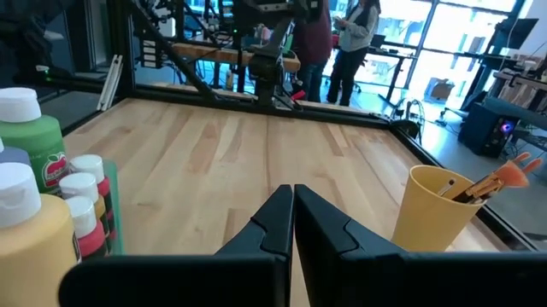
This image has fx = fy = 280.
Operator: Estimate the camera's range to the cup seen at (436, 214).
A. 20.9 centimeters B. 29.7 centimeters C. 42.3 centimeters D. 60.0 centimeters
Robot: B. 29.7 centimeters
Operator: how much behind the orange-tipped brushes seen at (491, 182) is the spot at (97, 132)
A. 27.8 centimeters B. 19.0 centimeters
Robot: A. 27.8 centimeters
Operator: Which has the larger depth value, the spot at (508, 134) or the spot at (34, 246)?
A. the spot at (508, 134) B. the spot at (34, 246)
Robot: A. the spot at (508, 134)
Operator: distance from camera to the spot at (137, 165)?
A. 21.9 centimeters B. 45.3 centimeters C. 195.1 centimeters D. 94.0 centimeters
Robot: B. 45.3 centimeters
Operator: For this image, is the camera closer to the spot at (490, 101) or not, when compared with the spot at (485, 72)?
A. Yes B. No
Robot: A. Yes
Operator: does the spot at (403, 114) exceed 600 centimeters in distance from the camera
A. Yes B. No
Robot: B. No
